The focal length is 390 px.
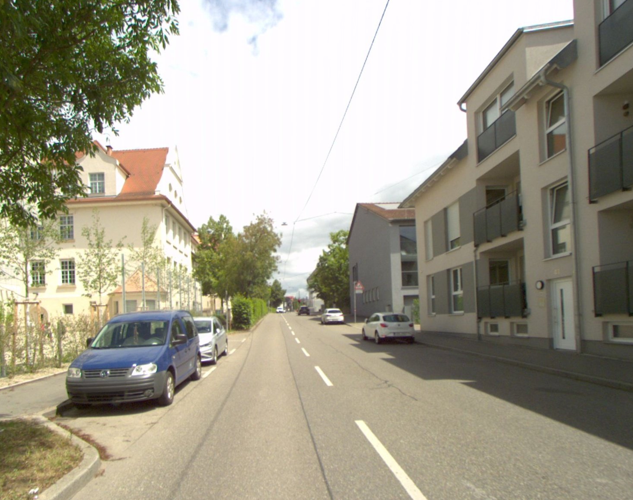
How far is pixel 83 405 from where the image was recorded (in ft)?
18.5

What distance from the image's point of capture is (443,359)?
1303cm

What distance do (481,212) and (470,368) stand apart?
762cm

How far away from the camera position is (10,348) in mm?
8202

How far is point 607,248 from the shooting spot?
10735 millimetres

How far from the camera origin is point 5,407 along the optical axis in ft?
20.7

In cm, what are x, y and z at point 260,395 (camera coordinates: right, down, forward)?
(-121, 303, 775)

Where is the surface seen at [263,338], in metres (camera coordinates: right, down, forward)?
(-3.37, 5.44, 23.41)

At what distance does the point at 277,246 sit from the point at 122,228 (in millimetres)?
13868

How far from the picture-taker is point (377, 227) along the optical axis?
1582 inches

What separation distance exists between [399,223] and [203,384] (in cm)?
2886

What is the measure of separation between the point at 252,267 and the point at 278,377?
77.5ft

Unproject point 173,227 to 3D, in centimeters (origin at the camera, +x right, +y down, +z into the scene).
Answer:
(-1411, -218, 3760)

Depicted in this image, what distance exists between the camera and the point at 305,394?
25.9ft

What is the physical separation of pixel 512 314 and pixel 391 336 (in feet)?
15.9

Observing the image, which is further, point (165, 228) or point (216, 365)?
point (165, 228)

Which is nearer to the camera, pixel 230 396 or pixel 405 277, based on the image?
pixel 230 396

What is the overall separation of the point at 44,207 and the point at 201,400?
4982 mm

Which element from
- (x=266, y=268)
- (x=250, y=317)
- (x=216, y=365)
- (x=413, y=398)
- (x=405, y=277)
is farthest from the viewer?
(x=405, y=277)

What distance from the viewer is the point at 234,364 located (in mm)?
12780

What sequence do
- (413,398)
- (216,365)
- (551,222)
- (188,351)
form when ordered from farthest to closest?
(551,222) > (216,365) > (188,351) > (413,398)

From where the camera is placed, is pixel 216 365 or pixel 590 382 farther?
pixel 216 365

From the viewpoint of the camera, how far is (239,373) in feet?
35.5
